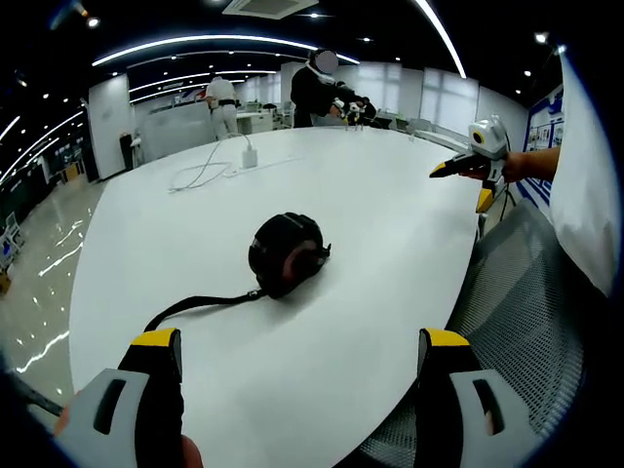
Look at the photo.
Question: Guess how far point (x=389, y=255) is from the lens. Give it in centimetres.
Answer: Relative to the camera, point (x=389, y=255) sits at a depth of 29.9 cm.

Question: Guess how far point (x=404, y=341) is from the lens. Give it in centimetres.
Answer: Relative to the camera, point (x=404, y=341) sits at a depth of 18.9 cm.

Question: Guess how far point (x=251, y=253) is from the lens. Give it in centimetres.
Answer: Relative to the camera, point (x=251, y=253) sits at a depth of 20.8 cm.

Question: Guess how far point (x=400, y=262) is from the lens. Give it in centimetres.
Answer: Relative to the camera, point (x=400, y=262) sits at a depth of 28.7 cm.

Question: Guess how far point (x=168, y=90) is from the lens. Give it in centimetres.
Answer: Relative to the camera, point (x=168, y=90) sits at a depth of 407.4 cm.

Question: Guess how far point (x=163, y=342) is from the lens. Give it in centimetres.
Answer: Relative to the camera, point (x=163, y=342) sits at a depth of 6.8 cm.

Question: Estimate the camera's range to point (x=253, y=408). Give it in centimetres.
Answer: The z-distance from the camera to point (x=253, y=408) is 13.4 cm.

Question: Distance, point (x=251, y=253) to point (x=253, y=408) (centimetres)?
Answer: The straight-line distance between point (x=251, y=253) and point (x=253, y=408) is 15.6 cm.

